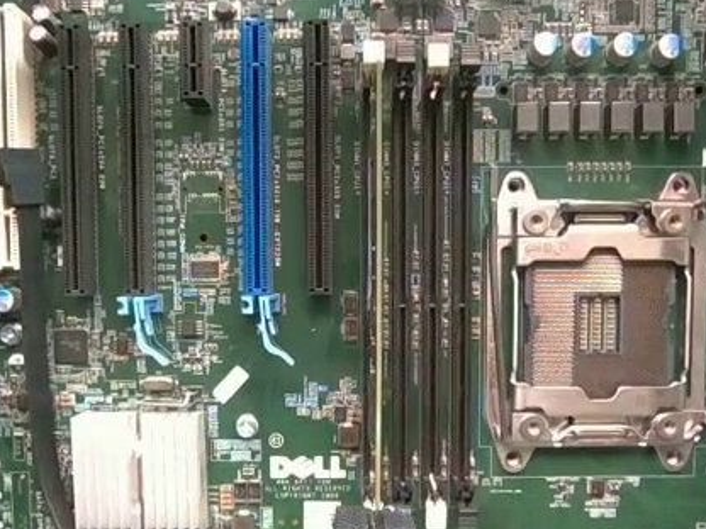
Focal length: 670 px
distance the motherboard @ (202, 161) to the ram @ (379, 282)	0.077 m.
the motherboard @ (202, 161) z-depth	0.234 m.
the surface at (591, 423) depth from viewpoint	0.229 m.
the ram @ (379, 282) camera range	0.210 m.
